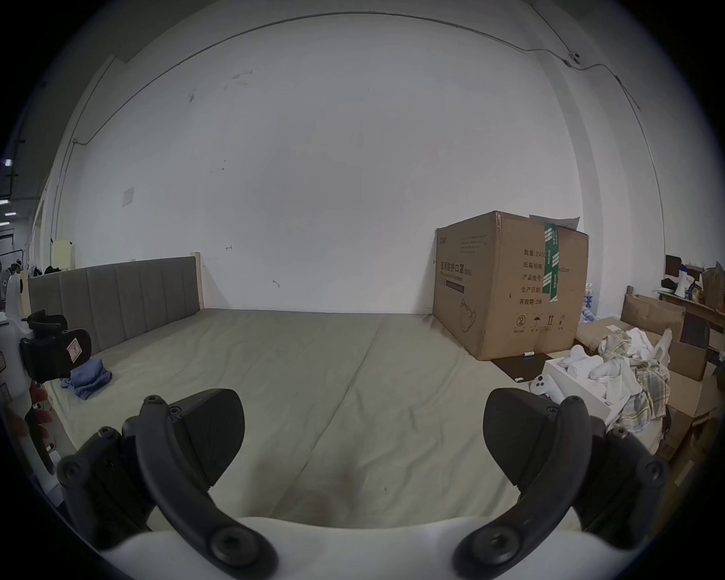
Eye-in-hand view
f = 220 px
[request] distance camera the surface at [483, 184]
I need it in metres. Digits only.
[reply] 1.111
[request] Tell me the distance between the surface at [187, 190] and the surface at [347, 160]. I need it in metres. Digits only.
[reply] 1.175
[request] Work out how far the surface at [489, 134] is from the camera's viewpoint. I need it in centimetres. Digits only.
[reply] 103.7
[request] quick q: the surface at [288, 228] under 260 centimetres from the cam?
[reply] Yes
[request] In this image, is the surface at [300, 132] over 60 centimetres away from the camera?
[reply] Yes
